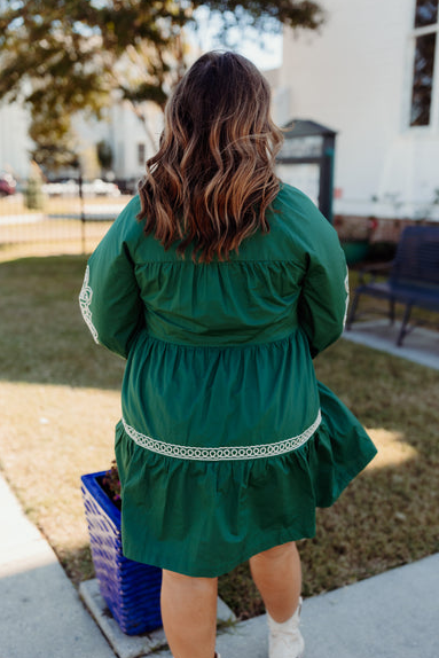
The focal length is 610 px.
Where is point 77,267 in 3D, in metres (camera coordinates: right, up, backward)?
(-2.63, 1.14, -11.28)

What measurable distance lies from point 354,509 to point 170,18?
343 inches

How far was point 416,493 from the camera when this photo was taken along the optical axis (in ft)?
10.6

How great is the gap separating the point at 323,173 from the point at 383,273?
3438 millimetres

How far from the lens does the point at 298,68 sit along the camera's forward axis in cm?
1187

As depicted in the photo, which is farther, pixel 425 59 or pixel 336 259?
pixel 425 59

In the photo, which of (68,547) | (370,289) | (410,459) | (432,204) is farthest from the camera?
(432,204)

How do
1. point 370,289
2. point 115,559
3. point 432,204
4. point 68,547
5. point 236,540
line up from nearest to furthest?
1. point 236,540
2. point 115,559
3. point 68,547
4. point 370,289
5. point 432,204

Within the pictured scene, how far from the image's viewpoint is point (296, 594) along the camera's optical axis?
191 centimetres

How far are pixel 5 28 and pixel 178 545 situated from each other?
1027 centimetres

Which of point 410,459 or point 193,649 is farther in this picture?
point 410,459

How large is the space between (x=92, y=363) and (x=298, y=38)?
8.96 m

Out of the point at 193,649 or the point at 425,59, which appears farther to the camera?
the point at 425,59

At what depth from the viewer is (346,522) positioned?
2.98m

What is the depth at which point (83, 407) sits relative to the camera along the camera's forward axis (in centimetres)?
438

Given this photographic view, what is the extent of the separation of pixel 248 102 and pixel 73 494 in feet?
7.77

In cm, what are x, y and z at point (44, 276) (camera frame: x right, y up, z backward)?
(-294, 87, -1021)

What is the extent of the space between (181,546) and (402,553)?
1503mm

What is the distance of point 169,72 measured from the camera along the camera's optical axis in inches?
418

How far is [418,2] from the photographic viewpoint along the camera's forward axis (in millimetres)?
9688

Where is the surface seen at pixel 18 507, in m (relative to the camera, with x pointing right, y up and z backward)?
(-1.01, -0.90, -3.07)

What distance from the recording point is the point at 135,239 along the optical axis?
5.15 ft

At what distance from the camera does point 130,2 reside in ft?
29.8
